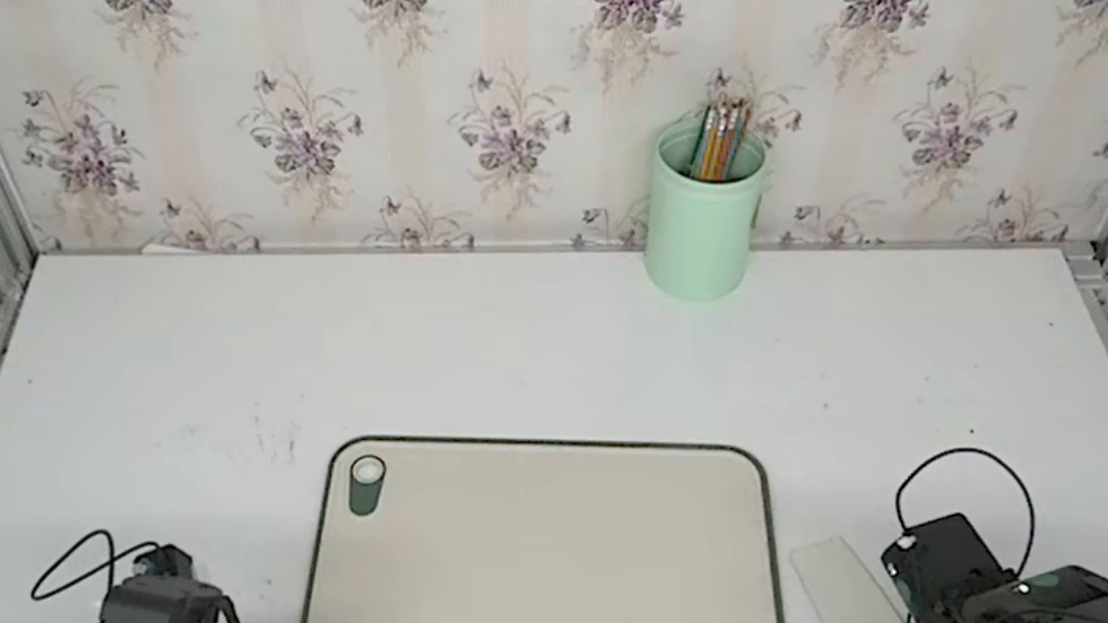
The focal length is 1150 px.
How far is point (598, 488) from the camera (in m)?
1.033
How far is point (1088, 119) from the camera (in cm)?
116.0
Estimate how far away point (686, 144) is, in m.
1.150
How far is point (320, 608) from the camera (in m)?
0.973
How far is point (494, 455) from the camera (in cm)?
105.0
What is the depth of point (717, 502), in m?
1.027
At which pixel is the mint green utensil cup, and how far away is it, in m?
(700, 231), 1.140 m
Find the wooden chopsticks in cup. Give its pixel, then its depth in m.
(721, 125), 1.106 m
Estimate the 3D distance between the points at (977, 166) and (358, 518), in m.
0.733
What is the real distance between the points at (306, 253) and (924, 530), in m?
0.751
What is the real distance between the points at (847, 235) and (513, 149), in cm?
38.6
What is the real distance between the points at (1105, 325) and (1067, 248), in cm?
11.3
